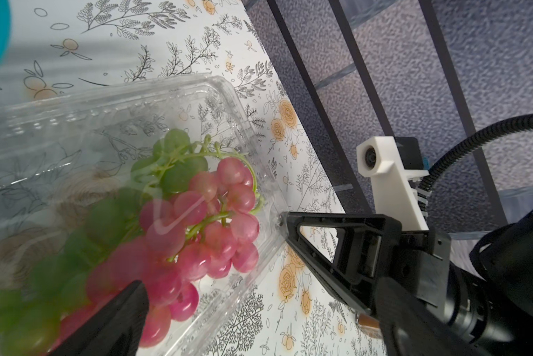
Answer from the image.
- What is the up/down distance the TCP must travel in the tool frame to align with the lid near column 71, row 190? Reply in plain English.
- The lid near column 71, row 190 is 0.4 centimetres up.
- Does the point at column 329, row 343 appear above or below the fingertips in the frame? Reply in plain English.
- In the frame, the point at column 329, row 343 is below the fingertips.
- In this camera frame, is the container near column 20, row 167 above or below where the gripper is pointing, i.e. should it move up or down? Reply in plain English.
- Move up in the image.
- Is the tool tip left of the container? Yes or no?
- no
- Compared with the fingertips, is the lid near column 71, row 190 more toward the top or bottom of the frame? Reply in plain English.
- The lid near column 71, row 190 is closer to the top edge than the fingertips.
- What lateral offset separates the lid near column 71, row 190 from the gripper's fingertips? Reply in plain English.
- About 11.5 centimetres left, I think.
